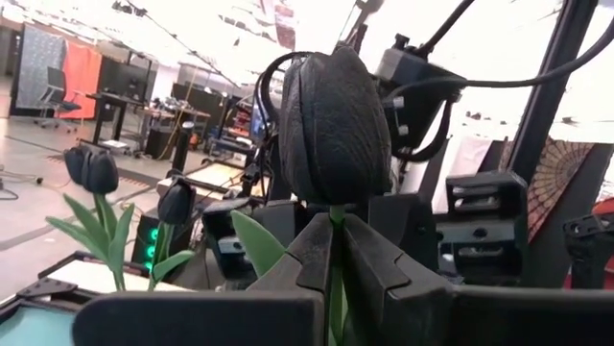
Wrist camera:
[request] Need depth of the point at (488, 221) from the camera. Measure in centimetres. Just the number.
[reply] 15.6
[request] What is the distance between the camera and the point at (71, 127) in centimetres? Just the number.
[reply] 524.1
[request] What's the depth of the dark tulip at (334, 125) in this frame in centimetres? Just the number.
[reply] 9.4
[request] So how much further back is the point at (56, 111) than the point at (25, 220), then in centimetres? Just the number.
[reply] 261.6
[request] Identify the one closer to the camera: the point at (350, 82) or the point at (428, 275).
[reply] point at (428, 275)
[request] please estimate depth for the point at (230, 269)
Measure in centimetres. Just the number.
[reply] 20.3
